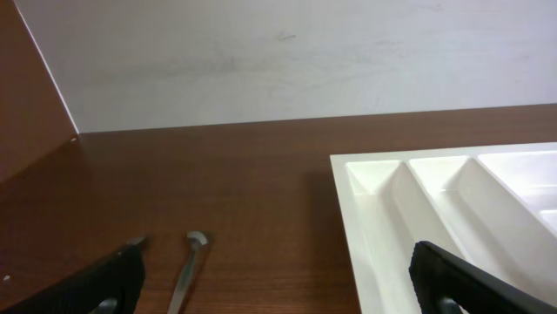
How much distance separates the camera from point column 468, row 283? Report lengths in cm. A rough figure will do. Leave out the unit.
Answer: 7
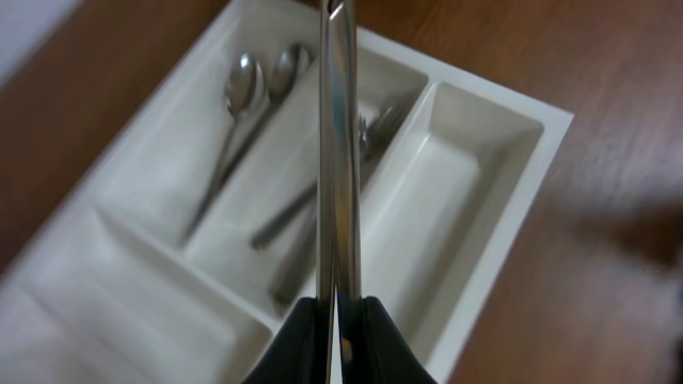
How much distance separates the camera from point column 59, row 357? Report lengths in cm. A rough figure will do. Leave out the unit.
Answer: 31
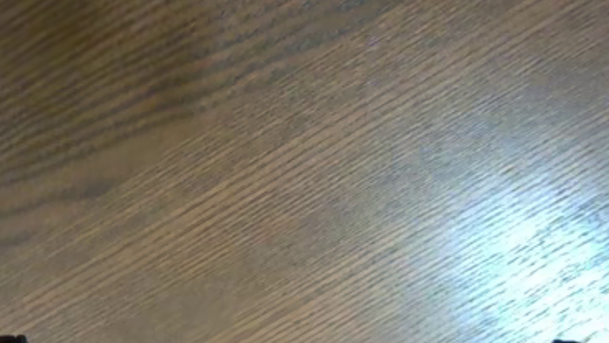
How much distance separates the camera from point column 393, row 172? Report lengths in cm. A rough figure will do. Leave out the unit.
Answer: 19
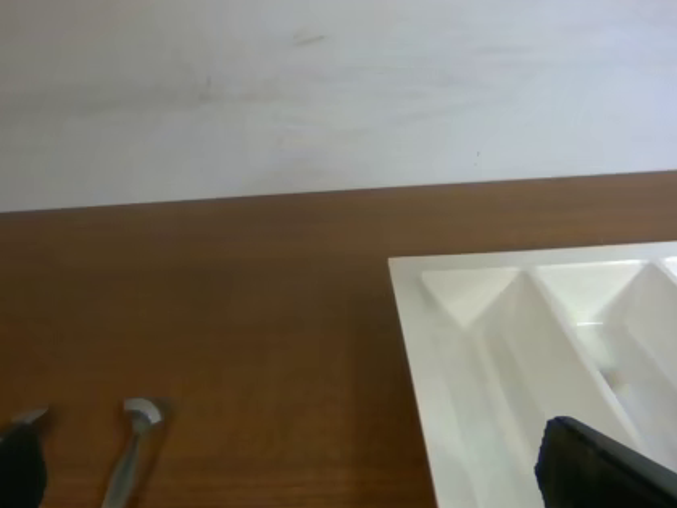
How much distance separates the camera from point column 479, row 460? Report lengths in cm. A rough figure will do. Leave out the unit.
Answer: 29
